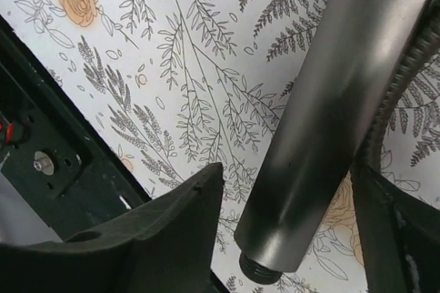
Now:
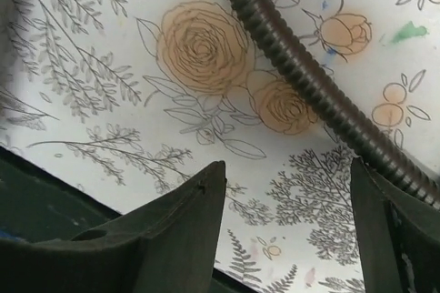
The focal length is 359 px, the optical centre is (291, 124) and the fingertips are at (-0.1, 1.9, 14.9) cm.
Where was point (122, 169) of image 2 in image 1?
[228, 242]
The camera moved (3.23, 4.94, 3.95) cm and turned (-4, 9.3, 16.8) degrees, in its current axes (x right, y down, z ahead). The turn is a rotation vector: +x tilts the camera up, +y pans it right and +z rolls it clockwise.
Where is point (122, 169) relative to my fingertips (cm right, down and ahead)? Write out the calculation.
Match in image 1: (228, 242)
Lens distortion: small
Without the rotation = (228, 242) rotated by (4, -9.3, -16.8) degrees = (203, 240)
Parallax in x = 203 - 122 = 81 px
Pixels from centre = 203 - 291 = -88 px
Depth = (focal length * move right - pixels from centre * move ahead) / parallax = (359 * 3.23 - (-88) * 3.95) / 81 = (1159.57 - (-347.6)) / 81 = 1507.17 / 81 = 18.6 cm
Right of the camera = (x - centre x) * depth / focal length = (122 - 291) * 18.6 / 359 = -8.8 cm
Down from the camera = (y - centre y) * depth / focal length = (169 - 124) * 18.6 / 359 = 2.3 cm
Offset = (right, down, depth) - fingertips = (-8.8, 2.3, 18.6) - (-0.1, 1.9, 14.9) = (-8.7, 0.4, 3.7) cm
Between the fingers? no
